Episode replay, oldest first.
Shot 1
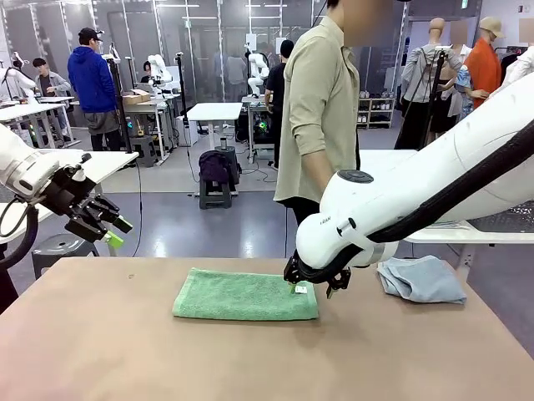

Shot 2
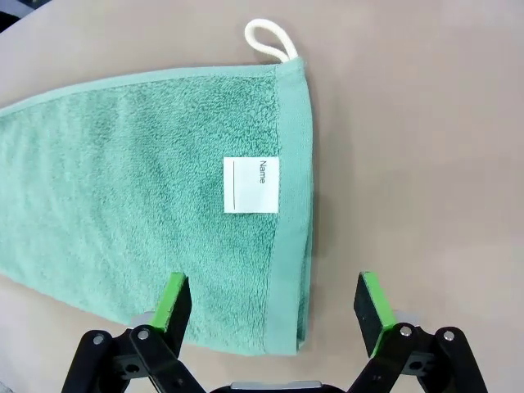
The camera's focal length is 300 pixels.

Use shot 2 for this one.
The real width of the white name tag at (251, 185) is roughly 0.033 meters.
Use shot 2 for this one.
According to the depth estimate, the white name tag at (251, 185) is 0.171 meters from the camera.
